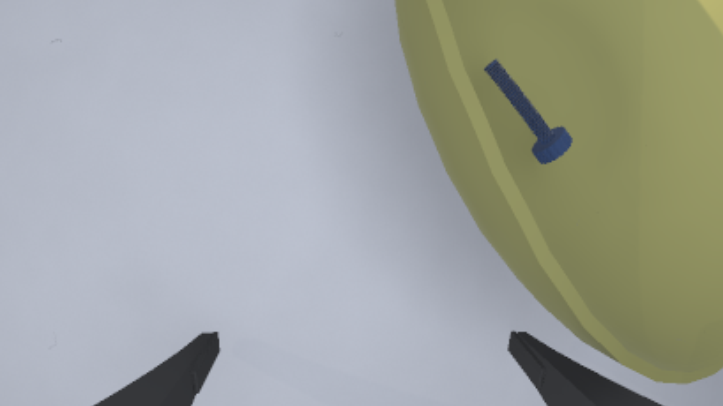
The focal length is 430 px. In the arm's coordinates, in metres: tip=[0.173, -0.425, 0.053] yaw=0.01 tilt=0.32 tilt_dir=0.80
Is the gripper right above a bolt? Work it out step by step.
Bolt: at (548, 140)
Going straight down, the gripper lands at: (353, 334)
Offset right in the picture ≈ 0.063 m
Offset up in the picture ≈ 0.061 m
Picture right, in the arm's axes = (cos(yaw), sin(yaw)) = (cos(0.01), sin(0.01)) = (1.000, 0.010)
Picture up, in the arm's axes = (-sin(yaw), cos(yaw)) = (-0.010, 1.000)
Move = offset right × picture right + offset up × picture up = 0.063 × (1.000, 0.010) + 0.061 × (-0.010, 1.000) = (0.062, 0.062) m
Goal = tip + move = (0.173, -0.425) + (0.062, 0.062) = (0.235, -0.363) m
Distance to move = √(0.062² + 0.062²) = 0.088 m
Lined up (within 0.02 m)? 0.088 ≥ 0.02, so no
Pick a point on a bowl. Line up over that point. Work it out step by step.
Bowl: at (601, 60)
Going straight down, the gripper lands at: (353, 334)
Offset right in the picture ≈ 0.110 m
Offset up in the picture ≈ 0.105 m
Picture right, in the arm's axes = (cos(yaw), sin(yaw)) = (cos(0.01), sin(0.01)) = (1.000, 0.010)
Picture up, in the arm's axes = (-sin(yaw), cos(yaw)) = (-0.010, 1.000)
Move = offset right × picture right + offset up × picture up = 0.110 × (1.000, 0.010) + 0.105 × (-0.010, 1.000) = (0.109, 0.106) m
Goal = tip + move = (0.173, -0.425) + (0.109, 0.106) = (0.282, -0.319) m
Distance to move = √(0.109² + 0.106²) = 0.152 m
Already lined up (within 0.02 m)? 0.152 ≥ 0.02, so no
